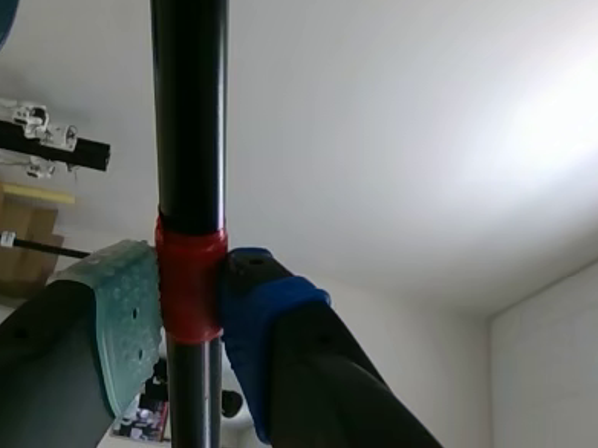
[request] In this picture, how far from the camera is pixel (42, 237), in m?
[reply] approx. 2.401 meters
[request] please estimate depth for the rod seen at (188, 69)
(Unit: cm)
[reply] approx. 9.9 centimeters
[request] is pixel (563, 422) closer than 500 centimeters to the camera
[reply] yes
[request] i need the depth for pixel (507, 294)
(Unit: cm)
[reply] approx. 275.8 centimeters
